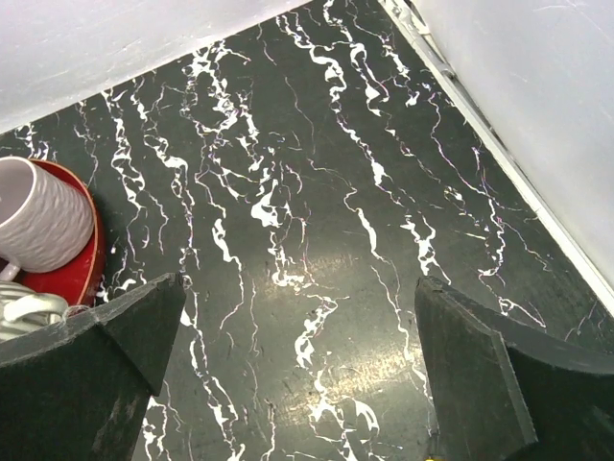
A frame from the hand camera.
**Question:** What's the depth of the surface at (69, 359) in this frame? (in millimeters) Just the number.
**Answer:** 81

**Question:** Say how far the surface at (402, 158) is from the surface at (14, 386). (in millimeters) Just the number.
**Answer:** 408

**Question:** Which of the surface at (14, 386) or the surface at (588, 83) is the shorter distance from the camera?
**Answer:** surface at (14, 386)

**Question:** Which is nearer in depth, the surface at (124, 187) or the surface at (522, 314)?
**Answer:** surface at (522, 314)

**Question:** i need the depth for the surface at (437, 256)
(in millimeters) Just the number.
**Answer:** 380

